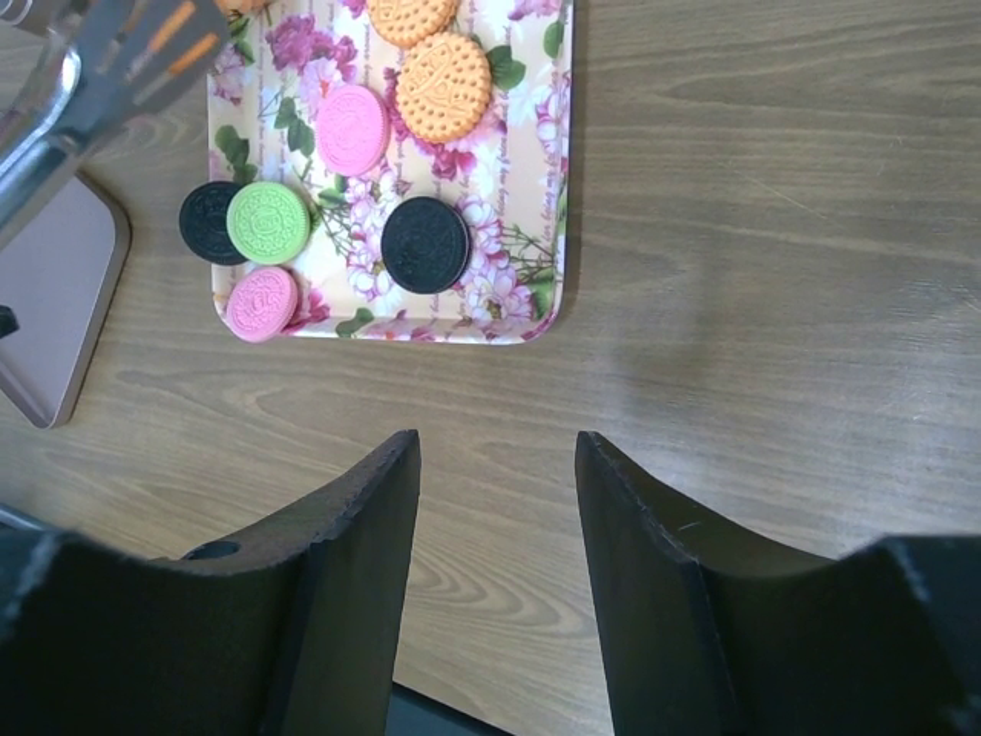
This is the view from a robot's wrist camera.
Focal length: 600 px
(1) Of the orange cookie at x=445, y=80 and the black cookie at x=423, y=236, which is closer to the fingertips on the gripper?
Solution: black cookie
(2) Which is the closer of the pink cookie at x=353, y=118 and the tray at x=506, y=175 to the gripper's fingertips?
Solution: tray
